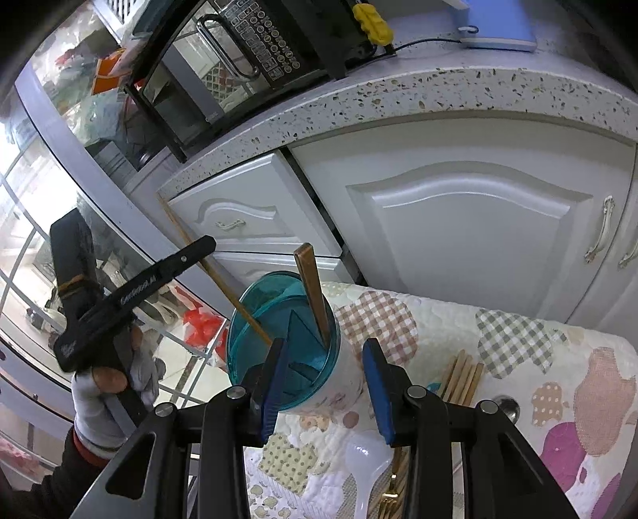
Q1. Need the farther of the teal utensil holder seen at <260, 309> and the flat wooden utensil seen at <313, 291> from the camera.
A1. The teal utensil holder.

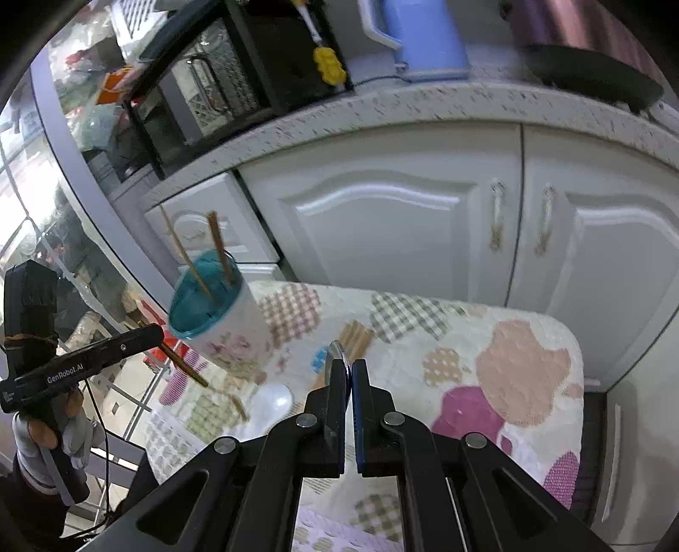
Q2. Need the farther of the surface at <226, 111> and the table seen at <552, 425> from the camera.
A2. The surface at <226, 111>.

